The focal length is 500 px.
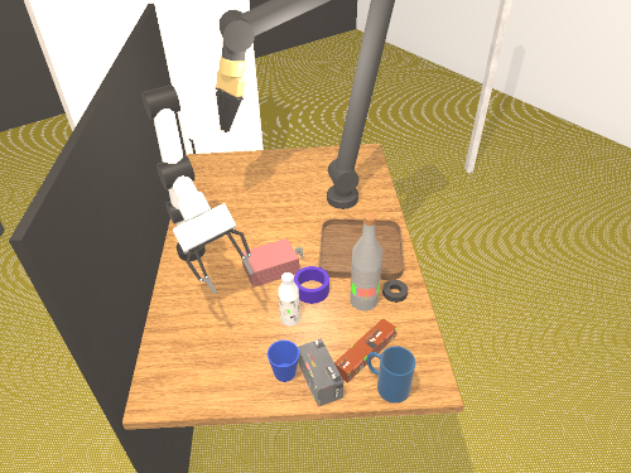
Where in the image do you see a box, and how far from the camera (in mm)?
[321,372], 1153 mm

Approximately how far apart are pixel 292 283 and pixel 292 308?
8.0 centimetres

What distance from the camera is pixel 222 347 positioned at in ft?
4.240

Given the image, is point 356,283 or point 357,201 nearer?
point 356,283

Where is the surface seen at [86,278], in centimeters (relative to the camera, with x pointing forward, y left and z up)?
(97.9, 45.4, -8.3)

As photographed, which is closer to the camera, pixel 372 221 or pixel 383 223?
pixel 372 221

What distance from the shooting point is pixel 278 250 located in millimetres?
1475

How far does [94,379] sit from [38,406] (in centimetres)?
121.3

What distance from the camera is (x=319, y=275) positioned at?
4.723ft

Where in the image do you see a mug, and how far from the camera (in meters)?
[391, 382], 1.125 meters

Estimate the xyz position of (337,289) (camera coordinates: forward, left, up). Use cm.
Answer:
(143.9, -6.3, -15.1)

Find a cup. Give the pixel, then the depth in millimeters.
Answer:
(283, 357), 1241 millimeters

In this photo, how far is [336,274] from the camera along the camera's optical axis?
1.464m

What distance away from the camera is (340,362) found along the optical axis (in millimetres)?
1210

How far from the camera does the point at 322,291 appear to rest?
1383mm

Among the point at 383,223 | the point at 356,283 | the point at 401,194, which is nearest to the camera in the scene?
the point at 356,283

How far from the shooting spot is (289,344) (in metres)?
1.214

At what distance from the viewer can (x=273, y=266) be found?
1.426 meters

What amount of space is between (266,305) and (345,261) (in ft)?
0.919

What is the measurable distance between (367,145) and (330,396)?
1.134m
